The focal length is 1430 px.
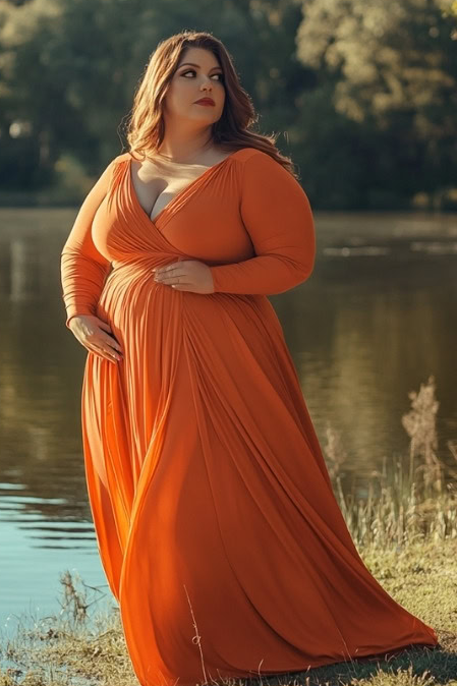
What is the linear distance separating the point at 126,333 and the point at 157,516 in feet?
1.67

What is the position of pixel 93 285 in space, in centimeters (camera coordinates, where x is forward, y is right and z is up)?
(407, -39, 16)

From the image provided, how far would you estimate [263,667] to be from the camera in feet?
12.1

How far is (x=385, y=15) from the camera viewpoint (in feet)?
147

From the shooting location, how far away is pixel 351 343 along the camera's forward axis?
1647cm

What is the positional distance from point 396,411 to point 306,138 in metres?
37.6

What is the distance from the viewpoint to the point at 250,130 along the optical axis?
13.2 ft

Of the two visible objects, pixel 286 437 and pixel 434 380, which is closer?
pixel 286 437

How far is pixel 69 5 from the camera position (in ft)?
179

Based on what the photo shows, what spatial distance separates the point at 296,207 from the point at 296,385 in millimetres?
495

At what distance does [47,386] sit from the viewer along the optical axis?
13040 mm

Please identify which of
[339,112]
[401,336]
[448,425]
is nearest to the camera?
[448,425]

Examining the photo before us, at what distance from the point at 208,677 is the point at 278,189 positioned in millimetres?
1284

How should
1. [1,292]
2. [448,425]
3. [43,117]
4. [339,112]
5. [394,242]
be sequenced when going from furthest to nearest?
[43,117], [339,112], [394,242], [1,292], [448,425]

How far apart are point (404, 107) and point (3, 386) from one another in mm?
35801

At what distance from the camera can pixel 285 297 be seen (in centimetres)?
2267

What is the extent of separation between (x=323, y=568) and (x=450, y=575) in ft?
3.79

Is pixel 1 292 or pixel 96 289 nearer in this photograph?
pixel 96 289

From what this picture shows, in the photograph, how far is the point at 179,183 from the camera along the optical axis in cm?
383

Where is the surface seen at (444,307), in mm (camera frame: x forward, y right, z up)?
(20247, 3057, 498)

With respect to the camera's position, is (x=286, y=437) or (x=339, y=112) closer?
(x=286, y=437)

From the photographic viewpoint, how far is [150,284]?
12.5 feet

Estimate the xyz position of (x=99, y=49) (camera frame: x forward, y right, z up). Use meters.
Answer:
(53.88, -4.87, 11.06)
